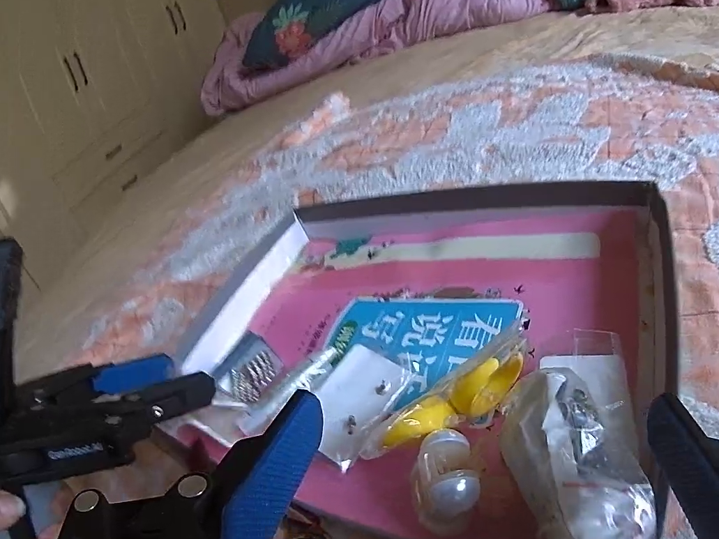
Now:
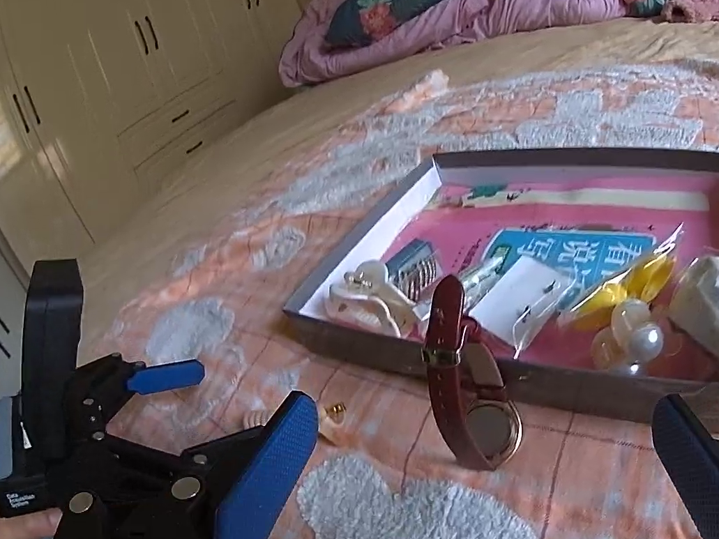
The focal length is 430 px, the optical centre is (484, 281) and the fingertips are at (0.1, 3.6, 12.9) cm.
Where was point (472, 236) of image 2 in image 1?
[322, 310]
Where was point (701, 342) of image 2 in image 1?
[526, 500]
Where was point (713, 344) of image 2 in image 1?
[536, 511]
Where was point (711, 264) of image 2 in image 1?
[545, 387]
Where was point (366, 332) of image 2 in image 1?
[201, 443]
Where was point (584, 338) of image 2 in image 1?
[406, 463]
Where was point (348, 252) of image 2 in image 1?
[201, 336]
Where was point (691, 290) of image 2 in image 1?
[516, 427]
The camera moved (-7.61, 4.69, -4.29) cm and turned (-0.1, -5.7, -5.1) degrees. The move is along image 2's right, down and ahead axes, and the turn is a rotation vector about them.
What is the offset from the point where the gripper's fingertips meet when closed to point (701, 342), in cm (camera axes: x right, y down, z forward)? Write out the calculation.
Same point in image 1: (526, 500)
Lens distortion: large, but it mostly cancels out here
With the camera's turn undone = (526, 500) rotated by (0.1, 5.7, 5.1) degrees = (550, 507)
Parallax in y = 507 − 342 = 165 px
Pixels from centre = 507 − 281 = 226 px
Depth = (focal length × move down − pixels from centre × move ahead) / parallax = (430 × 4.69 − 226 × (-4.29)) / 165 = (2016.7 − (-969.54)) / 165 = 2986.24 / 165 = 18.1 cm
Right of the camera ≈ 10.1 cm
Down from the camera ≈ 2.9 cm
From the fingertips = (right, down, depth) − fingertips = (10.1, 2.9, 18.1) − (0.1, 3.6, 12.9) = (10.0, -0.7, 5.2) cm
Between the fingers? no
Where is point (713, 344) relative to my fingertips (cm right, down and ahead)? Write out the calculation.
Same point in image 1: (536, 511)
Lens distortion: large, but it mostly cancels out here
With the camera's turn undone = (536, 511) rotated by (0.1, 5.7, 5.1) degrees = (559, 519)
Parallax in y = 519 − 344 = 175 px
Pixels from centre = 519 − 281 = 238 px
Depth = (focal length × move down − pixels from centre × move ahead) / parallax = (430 × 4.69 − 238 × (-4.29)) / 175 = (2016.7 − (-1021.02)) / 175 = 3037.72 / 175 = 17.4 cm
Right of the camera ≈ 10.4 cm
Down from the camera ≈ 2.9 cm
From the fingertips = (right, down, depth) − fingertips = (10.4, 2.9, 17.4) − (0.1, 3.6, 12.9) = (10.3, -0.7, 4.5) cm
Between the fingers? no
